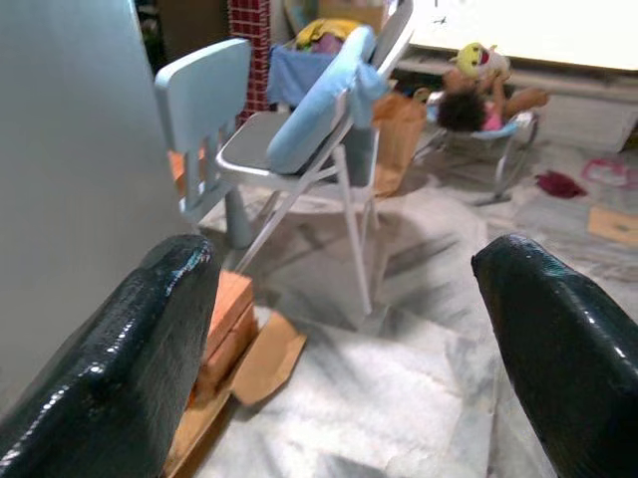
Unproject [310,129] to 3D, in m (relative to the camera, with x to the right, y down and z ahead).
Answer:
(-0.016, -0.208, 0.795)

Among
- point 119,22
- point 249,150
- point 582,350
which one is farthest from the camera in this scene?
point 249,150

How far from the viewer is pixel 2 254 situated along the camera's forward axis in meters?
0.448

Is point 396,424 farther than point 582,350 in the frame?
Yes

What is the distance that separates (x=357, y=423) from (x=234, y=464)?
10.67 inches

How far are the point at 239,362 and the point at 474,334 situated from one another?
62.5 centimetres

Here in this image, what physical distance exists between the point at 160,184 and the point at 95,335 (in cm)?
72.0

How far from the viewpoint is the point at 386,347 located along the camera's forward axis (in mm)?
1047

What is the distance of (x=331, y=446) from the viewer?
2.788 ft

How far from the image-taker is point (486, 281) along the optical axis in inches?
3.89

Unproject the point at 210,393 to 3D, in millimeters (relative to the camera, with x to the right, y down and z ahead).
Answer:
(-243, 358, 905)

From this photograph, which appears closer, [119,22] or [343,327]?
[119,22]

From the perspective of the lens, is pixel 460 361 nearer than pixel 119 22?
No

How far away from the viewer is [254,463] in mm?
819

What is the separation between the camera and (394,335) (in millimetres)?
1080

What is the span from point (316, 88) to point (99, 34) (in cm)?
38.3

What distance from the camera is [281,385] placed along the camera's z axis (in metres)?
0.950

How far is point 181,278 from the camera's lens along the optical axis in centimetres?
7.5

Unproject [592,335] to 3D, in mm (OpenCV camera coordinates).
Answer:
(44, 16, 63)

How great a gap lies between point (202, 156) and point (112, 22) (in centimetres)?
47.4

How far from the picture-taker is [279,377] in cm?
94.1

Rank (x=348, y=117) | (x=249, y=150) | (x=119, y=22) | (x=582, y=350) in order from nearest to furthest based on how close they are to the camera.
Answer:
(x=582, y=350), (x=119, y=22), (x=348, y=117), (x=249, y=150)

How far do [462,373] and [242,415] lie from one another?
0.537 metres
